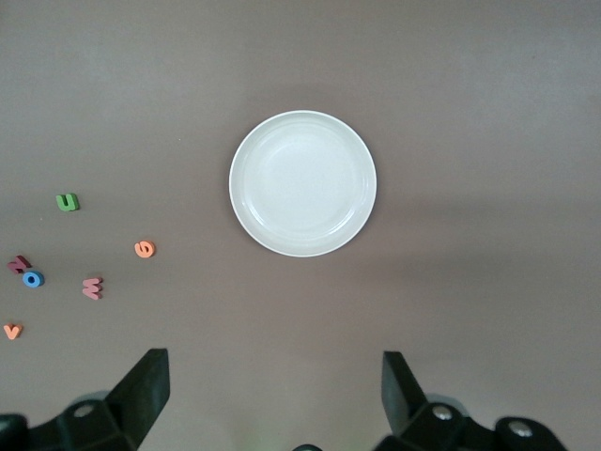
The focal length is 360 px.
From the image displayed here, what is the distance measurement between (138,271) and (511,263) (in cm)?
56.4

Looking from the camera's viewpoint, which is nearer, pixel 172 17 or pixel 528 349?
pixel 172 17

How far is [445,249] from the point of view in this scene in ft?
1.77

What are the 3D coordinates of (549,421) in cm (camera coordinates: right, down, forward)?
(42.6, 33.5, 62.1)

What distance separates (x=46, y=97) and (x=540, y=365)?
844 millimetres

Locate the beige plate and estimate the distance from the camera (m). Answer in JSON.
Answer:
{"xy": [302, 183], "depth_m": 0.509}

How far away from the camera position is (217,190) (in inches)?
20.31

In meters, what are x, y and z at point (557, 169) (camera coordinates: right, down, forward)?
(0.358, -0.081, 0.506)

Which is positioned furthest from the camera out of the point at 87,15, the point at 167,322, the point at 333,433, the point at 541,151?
the point at 333,433

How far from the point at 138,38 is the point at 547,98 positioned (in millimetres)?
543

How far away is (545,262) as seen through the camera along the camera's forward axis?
1.782 feet

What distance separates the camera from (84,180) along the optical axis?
1.681 ft

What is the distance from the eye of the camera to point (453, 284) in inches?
21.78

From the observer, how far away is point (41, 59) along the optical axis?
1.543 feet

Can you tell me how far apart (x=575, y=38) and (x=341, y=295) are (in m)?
0.46

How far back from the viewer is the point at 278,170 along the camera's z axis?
19.84 inches

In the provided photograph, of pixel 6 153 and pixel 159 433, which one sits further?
pixel 159 433

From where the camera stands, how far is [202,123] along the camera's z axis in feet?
1.61
